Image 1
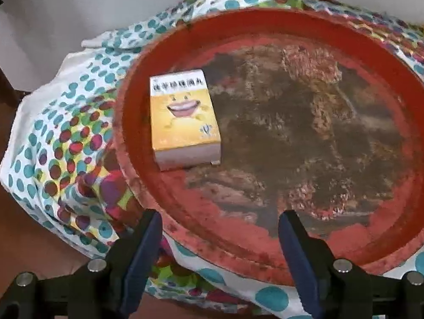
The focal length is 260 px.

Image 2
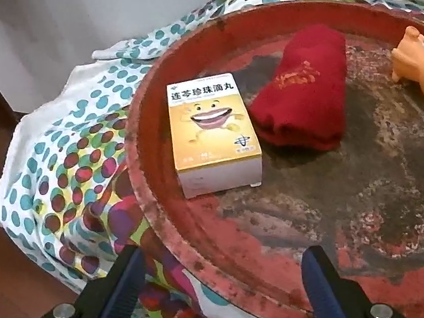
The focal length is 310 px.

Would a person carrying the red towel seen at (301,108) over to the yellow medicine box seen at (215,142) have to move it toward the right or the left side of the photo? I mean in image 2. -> Left
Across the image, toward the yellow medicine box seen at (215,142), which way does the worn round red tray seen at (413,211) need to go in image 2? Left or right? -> Left
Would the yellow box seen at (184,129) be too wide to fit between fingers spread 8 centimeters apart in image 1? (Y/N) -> N
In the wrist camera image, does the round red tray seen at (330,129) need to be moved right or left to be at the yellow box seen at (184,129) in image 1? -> Left
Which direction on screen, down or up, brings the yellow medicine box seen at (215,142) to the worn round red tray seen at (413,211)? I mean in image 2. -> Down
